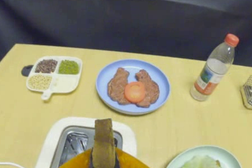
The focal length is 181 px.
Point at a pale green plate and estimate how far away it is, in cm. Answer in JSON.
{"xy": [233, 162], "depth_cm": 28.9}
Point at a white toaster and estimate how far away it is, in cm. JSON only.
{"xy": [59, 140], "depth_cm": 21.4}
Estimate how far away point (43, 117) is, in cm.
41.9
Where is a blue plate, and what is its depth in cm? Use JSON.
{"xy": [158, 75], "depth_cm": 53.2}
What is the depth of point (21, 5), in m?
0.61
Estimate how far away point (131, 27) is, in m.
0.69
